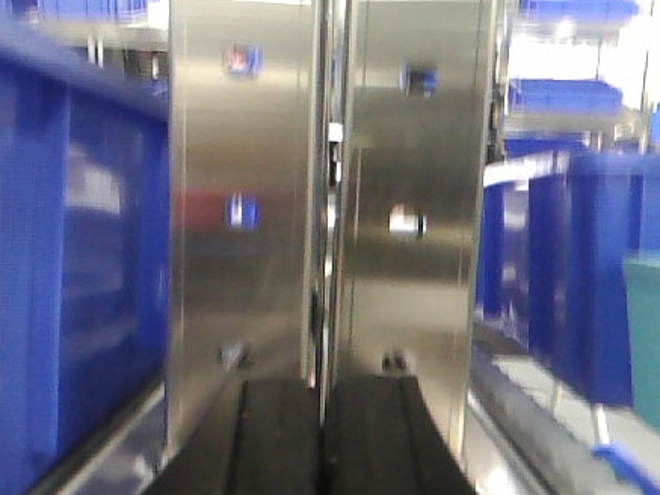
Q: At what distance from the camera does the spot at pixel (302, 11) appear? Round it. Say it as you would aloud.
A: nine inches
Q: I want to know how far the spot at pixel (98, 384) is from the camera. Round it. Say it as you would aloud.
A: twelve inches
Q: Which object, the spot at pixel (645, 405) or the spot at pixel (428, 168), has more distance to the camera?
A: the spot at pixel (645, 405)
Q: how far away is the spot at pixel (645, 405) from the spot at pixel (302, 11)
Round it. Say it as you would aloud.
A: thirteen inches
